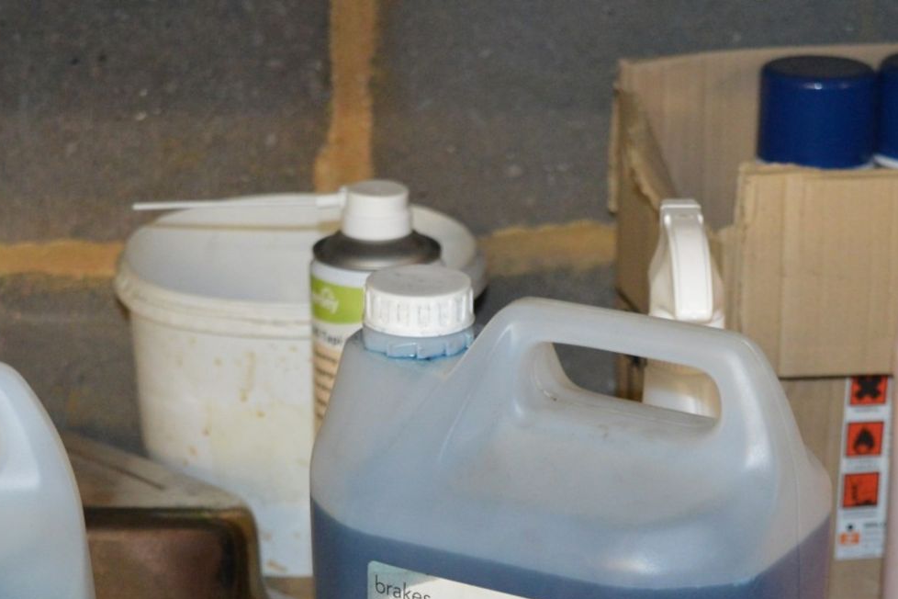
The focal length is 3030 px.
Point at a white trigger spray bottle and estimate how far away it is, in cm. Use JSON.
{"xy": [684, 302], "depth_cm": 120.0}
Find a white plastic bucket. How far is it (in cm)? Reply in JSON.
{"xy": [241, 348], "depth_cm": 147.0}
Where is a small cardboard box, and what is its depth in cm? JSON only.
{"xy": [860, 241], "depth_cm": 136.9}
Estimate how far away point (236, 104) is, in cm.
160.4
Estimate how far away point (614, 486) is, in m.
1.08
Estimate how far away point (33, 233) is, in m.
1.62
